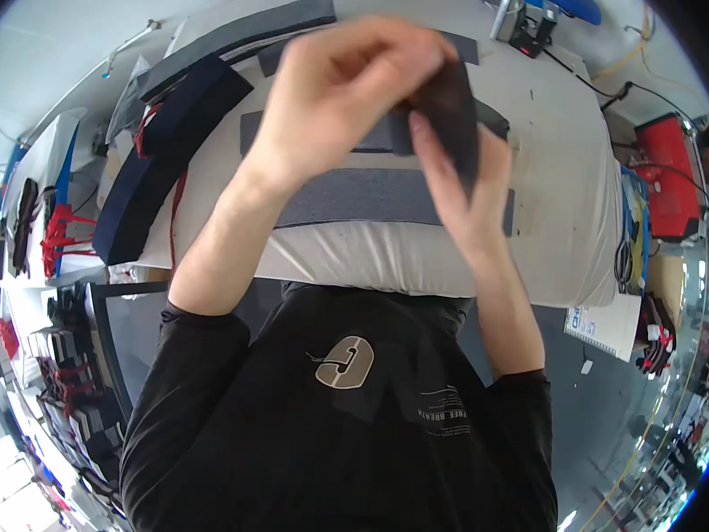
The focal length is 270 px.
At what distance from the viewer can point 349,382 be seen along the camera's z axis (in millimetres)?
263

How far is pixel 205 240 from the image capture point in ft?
0.633

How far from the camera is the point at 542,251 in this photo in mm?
455

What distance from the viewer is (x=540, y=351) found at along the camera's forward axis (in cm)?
25.8

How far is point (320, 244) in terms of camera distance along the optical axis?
0.474 m

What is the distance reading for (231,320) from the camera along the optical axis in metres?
0.283

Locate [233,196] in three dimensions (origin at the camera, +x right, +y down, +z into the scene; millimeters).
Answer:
(-77, -45, 159)

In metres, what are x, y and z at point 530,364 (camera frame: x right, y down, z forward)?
(0.207, 0.109, 0.252)

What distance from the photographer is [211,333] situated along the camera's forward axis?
0.245 m

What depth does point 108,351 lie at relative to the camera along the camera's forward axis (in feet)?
2.000

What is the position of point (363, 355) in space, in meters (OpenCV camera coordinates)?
(0.012, 0.106, 0.316)

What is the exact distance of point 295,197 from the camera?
1.498ft
